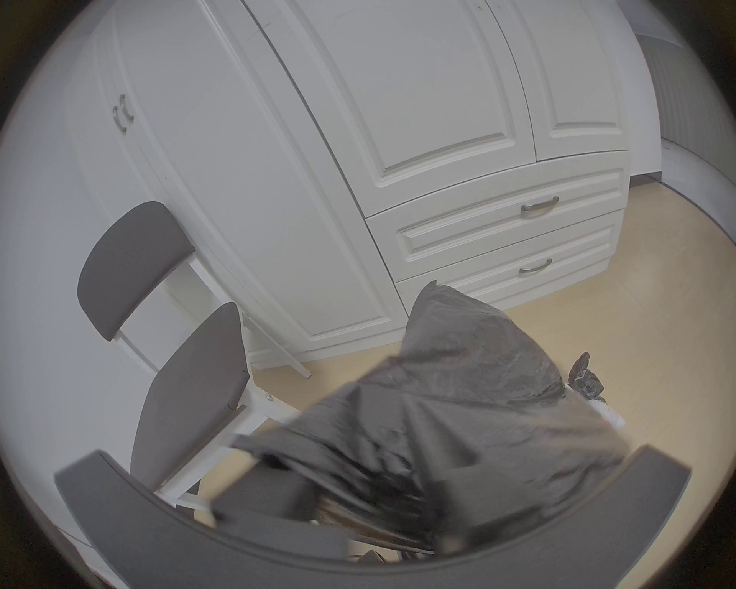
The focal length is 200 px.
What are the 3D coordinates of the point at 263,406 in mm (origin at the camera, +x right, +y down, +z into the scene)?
(-155, 164, 249)

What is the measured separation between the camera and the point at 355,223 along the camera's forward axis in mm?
408

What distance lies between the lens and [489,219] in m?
0.39

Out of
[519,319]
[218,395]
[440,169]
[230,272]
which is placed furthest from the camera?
[519,319]

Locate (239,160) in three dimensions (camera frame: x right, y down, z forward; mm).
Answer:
(-260, -270, 308)

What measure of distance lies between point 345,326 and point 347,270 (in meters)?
0.22

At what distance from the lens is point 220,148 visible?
0.28 metres

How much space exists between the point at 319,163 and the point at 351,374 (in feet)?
2.09

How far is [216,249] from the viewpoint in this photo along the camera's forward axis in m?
0.44

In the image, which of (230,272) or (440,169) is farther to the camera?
(230,272)

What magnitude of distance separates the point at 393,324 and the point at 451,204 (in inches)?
15.18

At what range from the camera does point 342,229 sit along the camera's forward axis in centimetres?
41.7

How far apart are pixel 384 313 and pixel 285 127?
0.51 metres

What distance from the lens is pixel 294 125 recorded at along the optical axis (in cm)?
27.7

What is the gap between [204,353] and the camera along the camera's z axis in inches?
12.18

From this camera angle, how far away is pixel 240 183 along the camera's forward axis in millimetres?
338

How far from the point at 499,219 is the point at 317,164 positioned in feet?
1.33

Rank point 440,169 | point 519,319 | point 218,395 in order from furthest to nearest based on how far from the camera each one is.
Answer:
point 519,319 → point 440,169 → point 218,395

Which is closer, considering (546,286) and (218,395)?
(218,395)

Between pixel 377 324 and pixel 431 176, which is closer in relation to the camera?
pixel 431 176

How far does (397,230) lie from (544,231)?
38.8 cm

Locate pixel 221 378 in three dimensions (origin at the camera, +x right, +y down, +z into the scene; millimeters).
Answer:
(-209, 119, 231)

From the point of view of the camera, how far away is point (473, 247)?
43.5 cm
